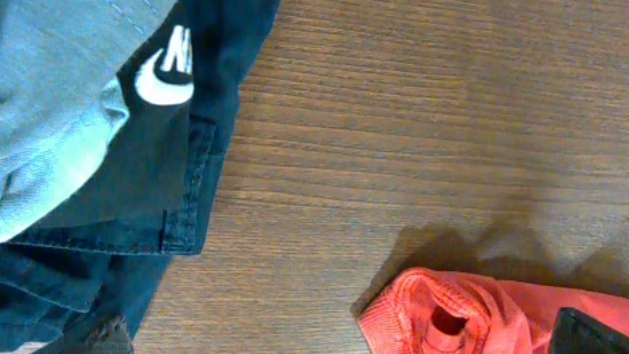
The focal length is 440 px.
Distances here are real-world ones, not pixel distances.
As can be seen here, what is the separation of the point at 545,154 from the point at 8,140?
20.7 cm

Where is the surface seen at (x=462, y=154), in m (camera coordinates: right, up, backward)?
(0.069, 0.011, -0.197)

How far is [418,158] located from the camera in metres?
0.195

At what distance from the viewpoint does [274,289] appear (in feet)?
0.653

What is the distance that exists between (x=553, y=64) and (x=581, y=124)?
3.4 cm

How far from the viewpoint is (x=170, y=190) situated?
0.144 metres

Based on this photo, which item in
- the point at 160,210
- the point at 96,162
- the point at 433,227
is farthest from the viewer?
the point at 433,227

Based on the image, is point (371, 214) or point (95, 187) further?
point (371, 214)

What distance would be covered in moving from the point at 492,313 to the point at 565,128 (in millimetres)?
96

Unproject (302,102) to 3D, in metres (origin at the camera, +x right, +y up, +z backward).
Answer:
(-0.005, 0.031, -0.183)

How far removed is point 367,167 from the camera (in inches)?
7.59

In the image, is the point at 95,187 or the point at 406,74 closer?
the point at 95,187

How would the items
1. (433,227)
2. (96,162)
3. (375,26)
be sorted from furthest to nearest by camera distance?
(433,227), (375,26), (96,162)

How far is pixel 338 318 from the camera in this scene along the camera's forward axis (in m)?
0.206

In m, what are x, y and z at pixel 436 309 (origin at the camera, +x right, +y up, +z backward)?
(0.055, -0.060, -0.192)

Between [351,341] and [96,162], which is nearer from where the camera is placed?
[96,162]

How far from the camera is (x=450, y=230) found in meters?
0.204

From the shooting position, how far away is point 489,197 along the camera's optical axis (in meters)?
0.204

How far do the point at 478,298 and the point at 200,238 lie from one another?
12.0 centimetres

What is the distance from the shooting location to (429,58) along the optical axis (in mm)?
186

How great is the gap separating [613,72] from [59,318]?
0.266 metres

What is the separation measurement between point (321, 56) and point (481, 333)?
136 millimetres

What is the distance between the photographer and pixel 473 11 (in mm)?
184
